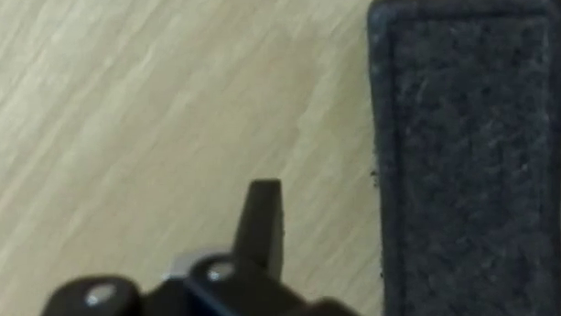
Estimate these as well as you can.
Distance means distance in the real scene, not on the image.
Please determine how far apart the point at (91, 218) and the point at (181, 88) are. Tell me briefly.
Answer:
Straight line: 54mm.
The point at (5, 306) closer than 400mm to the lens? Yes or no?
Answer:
Yes.
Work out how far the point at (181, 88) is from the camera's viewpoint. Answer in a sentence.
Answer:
I'd estimate 206mm.
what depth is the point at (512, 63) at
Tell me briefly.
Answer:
Close to 160mm.
